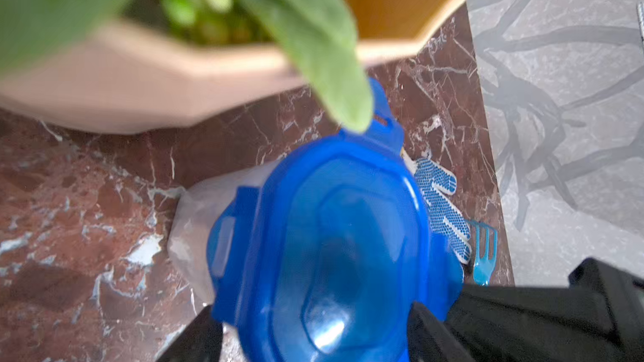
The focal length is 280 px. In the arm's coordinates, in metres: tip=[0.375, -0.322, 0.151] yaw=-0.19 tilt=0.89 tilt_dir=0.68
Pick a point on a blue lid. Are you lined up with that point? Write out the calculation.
Blue lid: pixel (331, 255)
Spot straight below the gripper: (312, 318)
Error right in the picture ≈ 0.002 m
Error up in the picture ≈ 0.020 m
Picture right, in the arm's axes = (cos(yaw), sin(yaw)) = (cos(-0.19), sin(-0.19)) = (0.982, -0.189)
Picture up, in the arm's axes = (-sin(yaw), cos(yaw)) = (0.189, 0.982)
Move = error right * picture right + error up * picture up = 0.002 * (0.982, -0.189) + 0.020 * (0.189, 0.982) = (0.006, 0.019) m
Target = tip + move = (0.375, -0.322) + (0.006, 0.019) = (0.381, -0.303) m
Length of the move = sqrt(0.006^2 + 0.019^2) = 0.01992 m
Lined up (within 0.02 m)? 0.01992 < 0.02, so yes
